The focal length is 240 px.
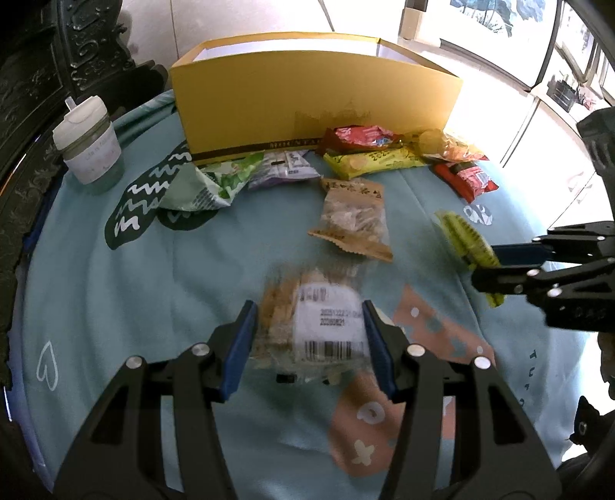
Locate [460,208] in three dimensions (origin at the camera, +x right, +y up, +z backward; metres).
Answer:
(0.176, 0.042, -0.227)

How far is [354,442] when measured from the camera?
110 millimetres

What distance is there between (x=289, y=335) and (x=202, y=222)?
0.485ft

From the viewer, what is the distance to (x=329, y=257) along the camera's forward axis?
185 millimetres

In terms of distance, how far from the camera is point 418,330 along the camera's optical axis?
15.5cm

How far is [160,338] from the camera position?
0.14 m

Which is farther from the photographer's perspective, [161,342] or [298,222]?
[298,222]

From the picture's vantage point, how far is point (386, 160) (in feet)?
0.74

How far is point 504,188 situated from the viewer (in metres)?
0.26

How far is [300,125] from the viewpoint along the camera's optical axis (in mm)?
225

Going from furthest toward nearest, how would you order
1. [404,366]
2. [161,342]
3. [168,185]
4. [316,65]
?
[168,185], [316,65], [161,342], [404,366]

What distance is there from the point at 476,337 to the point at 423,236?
10.6 centimetres

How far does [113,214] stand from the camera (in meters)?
0.20

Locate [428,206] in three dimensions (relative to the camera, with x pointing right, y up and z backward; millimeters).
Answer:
(128, 41, -225)

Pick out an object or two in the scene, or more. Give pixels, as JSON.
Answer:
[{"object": "clear-wrapped pastry", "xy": [311, 319]}]

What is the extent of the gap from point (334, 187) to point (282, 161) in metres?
0.06

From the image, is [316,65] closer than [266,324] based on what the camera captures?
No

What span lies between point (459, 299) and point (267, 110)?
0.813 feet
